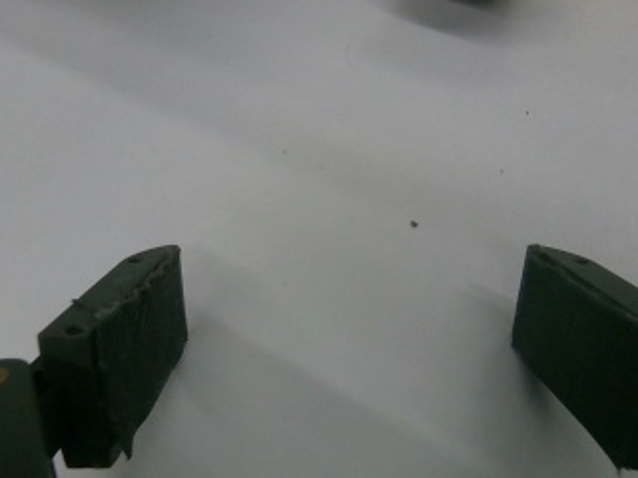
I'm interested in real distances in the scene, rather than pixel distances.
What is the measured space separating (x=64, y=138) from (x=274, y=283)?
0.273ft

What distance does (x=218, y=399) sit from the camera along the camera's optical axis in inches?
3.82

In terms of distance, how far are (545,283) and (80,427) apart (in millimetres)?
80

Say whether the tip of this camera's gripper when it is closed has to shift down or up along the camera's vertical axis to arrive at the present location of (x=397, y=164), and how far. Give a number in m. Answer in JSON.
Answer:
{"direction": "up", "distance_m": 0.029}

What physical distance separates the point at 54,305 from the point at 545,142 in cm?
14.6

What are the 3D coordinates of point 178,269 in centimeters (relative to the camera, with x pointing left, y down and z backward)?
(2.8, 0.6, -8.6)

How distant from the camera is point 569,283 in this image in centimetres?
7.3

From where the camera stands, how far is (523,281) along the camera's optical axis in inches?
3.32

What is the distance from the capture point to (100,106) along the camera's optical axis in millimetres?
139

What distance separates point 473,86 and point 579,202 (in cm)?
5.0

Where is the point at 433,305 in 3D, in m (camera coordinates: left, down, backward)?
(-0.028, 0.017, -0.108)

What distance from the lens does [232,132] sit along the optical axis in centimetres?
13.4

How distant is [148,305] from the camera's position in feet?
0.24

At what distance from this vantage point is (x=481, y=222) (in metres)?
0.12

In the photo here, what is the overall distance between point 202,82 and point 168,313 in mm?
93

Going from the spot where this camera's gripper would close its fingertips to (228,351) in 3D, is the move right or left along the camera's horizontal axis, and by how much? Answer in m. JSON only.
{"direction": "left", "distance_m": 0.028}

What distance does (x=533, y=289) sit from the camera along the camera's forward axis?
0.268ft

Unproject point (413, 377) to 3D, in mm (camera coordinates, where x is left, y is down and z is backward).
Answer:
(-22, 32, -100)

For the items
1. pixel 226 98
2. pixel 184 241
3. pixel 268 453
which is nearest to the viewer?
pixel 268 453

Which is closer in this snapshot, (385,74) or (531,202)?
(531,202)

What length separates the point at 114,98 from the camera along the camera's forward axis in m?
0.14

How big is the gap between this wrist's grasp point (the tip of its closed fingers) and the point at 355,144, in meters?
0.04

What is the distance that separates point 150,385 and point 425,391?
5.9 cm

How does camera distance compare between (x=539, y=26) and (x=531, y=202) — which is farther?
(x=539, y=26)

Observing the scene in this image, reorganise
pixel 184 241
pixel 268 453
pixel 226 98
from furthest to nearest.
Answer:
pixel 226 98, pixel 184 241, pixel 268 453

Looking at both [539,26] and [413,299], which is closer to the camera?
[413,299]

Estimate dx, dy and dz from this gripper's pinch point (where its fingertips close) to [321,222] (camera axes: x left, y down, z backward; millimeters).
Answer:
(5, -11, -7)
